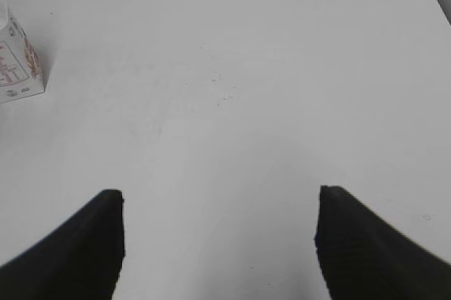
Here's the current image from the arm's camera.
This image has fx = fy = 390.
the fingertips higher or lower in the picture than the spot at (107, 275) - Higher.
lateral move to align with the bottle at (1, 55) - 21.4 cm to the left.
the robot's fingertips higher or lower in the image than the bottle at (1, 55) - Lower.
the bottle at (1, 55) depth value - 39.2 cm.
